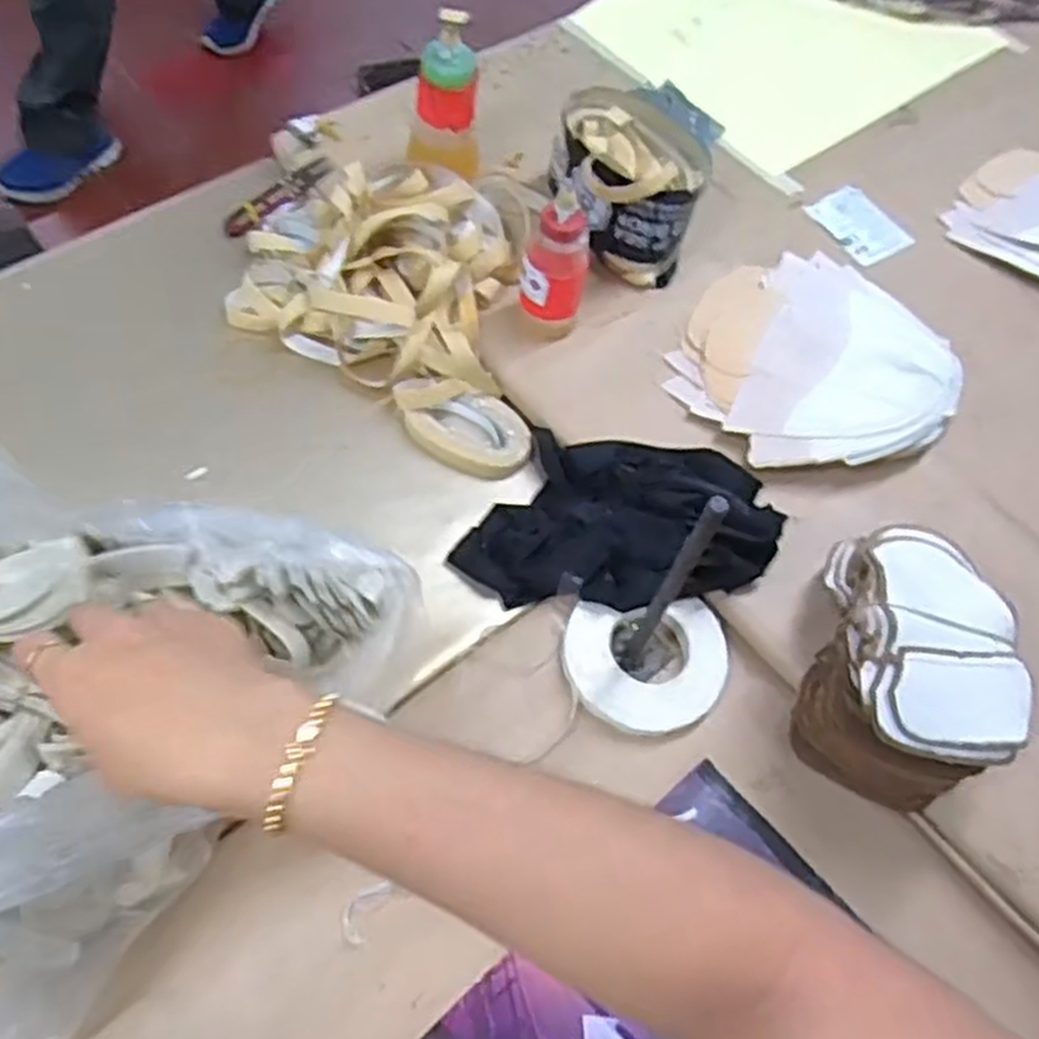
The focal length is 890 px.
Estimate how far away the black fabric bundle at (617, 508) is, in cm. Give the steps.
Edges: (479, 522), (774, 558)
True span ~ 22.5 cm
Span in the image = sqrt((774 - 479)**2 + (558 - 522)**2) = 297 px
Distance = focal length * true span / span in the image = 890 * 22.5 / 297 = 67.4 cm
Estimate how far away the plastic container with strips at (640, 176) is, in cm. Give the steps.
Edges: (657, 105), (599, 261)
True span ~ 14.7 cm
Span in the image = sqrt((657 - 599)**2 + (261 - 105)**2) = 166 px
Distance = focal length * true span / span in the image = 890 * 14.7 / 166 = 78.8 cm
